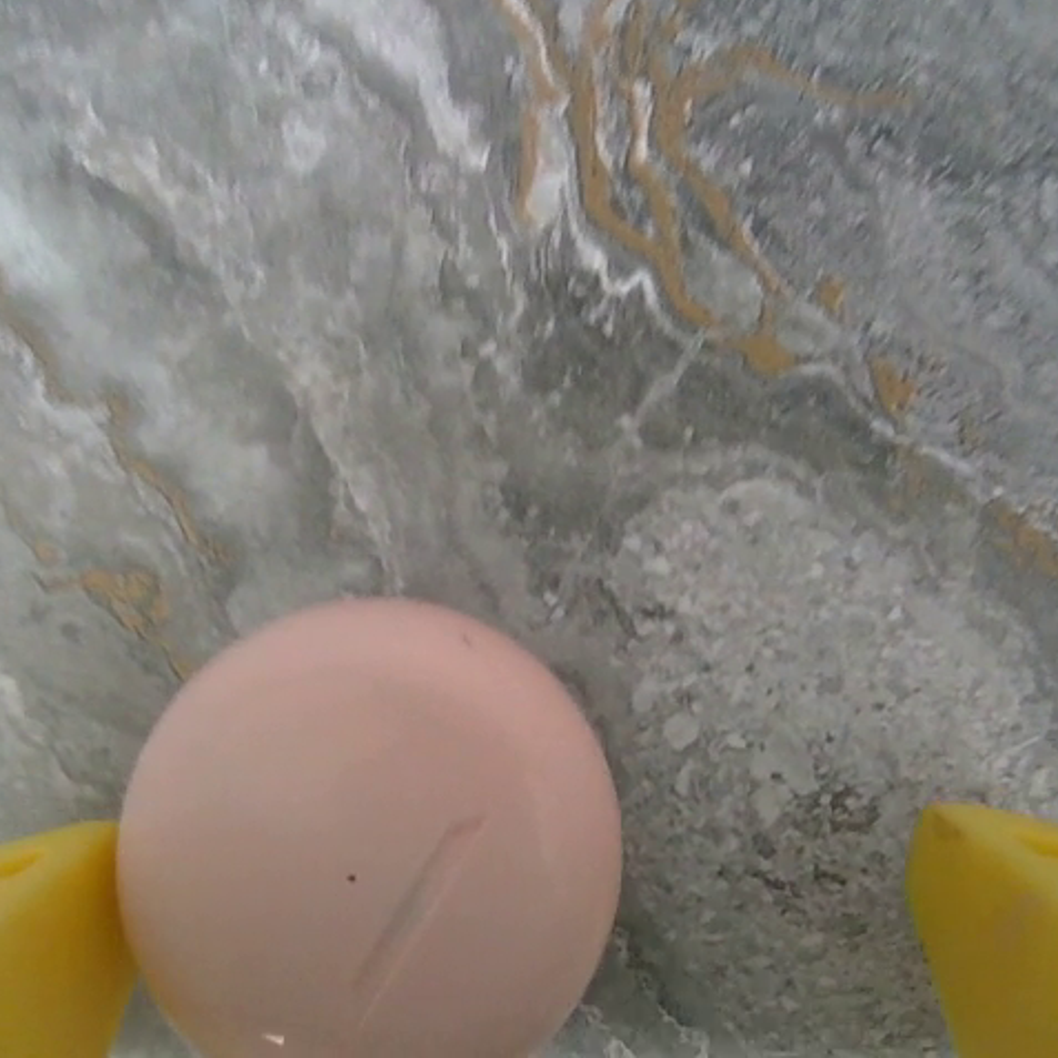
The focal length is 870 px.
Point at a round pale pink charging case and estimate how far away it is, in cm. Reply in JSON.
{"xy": [369, 863], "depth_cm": 7.4}
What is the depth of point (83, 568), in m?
0.100
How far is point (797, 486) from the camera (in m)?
0.100
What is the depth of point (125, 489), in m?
0.101
